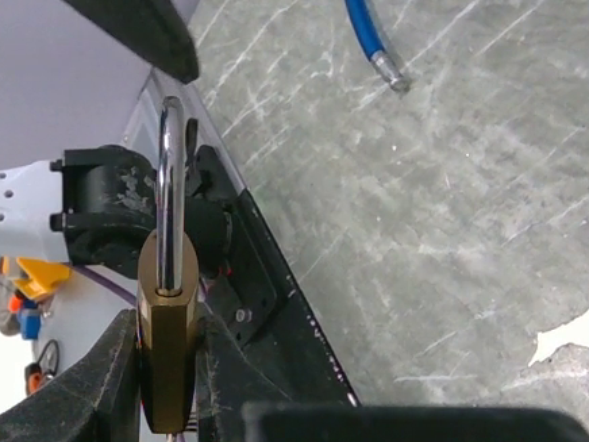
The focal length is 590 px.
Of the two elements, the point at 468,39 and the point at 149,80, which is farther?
the point at 149,80

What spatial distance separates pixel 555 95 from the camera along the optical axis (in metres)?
0.30

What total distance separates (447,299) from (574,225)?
7.3 cm

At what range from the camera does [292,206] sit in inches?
17.71

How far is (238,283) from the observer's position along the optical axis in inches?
18.43

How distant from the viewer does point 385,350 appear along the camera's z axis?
0.36 meters

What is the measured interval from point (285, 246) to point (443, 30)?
0.589ft

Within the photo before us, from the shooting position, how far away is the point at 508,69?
12.92 inches

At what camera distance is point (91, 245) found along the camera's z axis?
397 mm

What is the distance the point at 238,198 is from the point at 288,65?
11.5 cm

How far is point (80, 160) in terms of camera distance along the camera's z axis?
1.324ft

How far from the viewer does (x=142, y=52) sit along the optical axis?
0.488 feet

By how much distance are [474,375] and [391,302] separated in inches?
2.66

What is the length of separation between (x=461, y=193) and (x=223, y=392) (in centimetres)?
27.0

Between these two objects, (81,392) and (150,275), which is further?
(150,275)

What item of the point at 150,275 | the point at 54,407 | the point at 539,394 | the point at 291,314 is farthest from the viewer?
the point at 291,314

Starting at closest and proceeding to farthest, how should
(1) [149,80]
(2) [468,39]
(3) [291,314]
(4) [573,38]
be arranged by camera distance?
(4) [573,38]
(2) [468,39]
(3) [291,314]
(1) [149,80]

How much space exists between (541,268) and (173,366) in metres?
0.23

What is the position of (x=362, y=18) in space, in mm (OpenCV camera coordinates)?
(43, -135, 410)

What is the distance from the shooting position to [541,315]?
0.29m

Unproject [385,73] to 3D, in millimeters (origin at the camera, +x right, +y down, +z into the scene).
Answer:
(55, -91, 385)

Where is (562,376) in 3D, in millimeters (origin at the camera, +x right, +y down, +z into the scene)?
(117, 69, 278)

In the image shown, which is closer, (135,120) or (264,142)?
(264,142)
